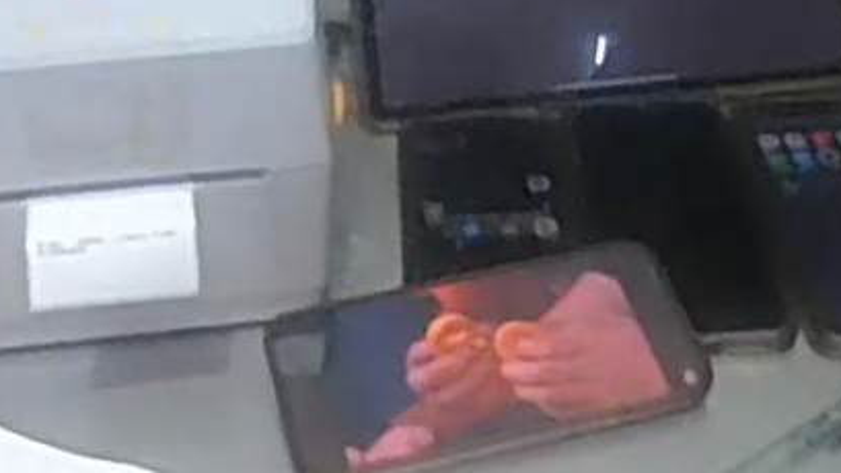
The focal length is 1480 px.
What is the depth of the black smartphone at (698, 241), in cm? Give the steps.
Opposite edges: (627, 105), (718, 352)
Actual size parallel to the image plane ≈ 11.4 cm
Size in the image = sqrt((718 - 627)^2 + (352 - 105)^2) = 263 px
Depth = focal length * actual size / size in the image = 1480 * 11.4 / 263 = 64.2 cm
